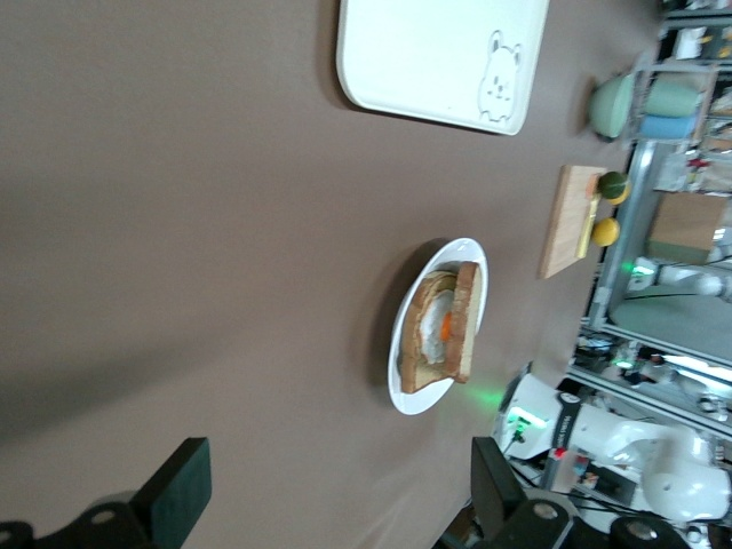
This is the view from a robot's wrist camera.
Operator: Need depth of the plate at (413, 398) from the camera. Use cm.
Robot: Approximately 52.3 centimeters.
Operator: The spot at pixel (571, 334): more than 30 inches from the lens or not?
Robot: Yes.
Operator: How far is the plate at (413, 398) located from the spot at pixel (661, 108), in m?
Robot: Somewhere around 1.049 meters.
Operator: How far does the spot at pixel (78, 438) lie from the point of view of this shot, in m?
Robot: The spot at pixel (78, 438) sits about 0.247 meters away.
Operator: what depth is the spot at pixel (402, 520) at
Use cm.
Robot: Approximately 69.6 centimeters.
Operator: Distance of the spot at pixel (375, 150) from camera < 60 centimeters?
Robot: Yes.
